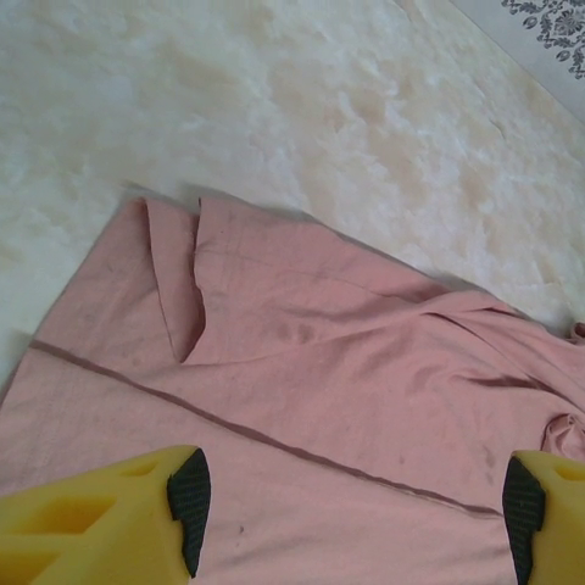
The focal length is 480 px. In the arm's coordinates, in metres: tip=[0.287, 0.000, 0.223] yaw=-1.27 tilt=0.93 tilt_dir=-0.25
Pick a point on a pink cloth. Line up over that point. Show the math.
Pink cloth: pixel (358, 399)
Spot straight below the gripper: (134, 451)
Offset right in the image ≈ 0.144 m
Offset up in the image ≈ 0.037 m
Image right, in the arm's axes = (cos(yaw), sin(yaw)) = (cos(-1.27), sin(-1.27)) = (0.296, -0.955)
Image up, in the arm's axes = (-sin(yaw), cos(yaw)) = (0.955, 0.296)
Move = offset right · image right + offset up · image up = 0.144 · (0.296, -0.955) + 0.037 · (0.955, 0.296) = (0.078, -0.127) m
Goal = tip + move = (0.287, 0.000) + (0.078, -0.127) = (0.365, -0.127) m
Distance to move = √(0.078² + (-0.127)²) = 0.149 m
Already lined up (within 0.02 m)? 0.149 ≥ 0.02, so no
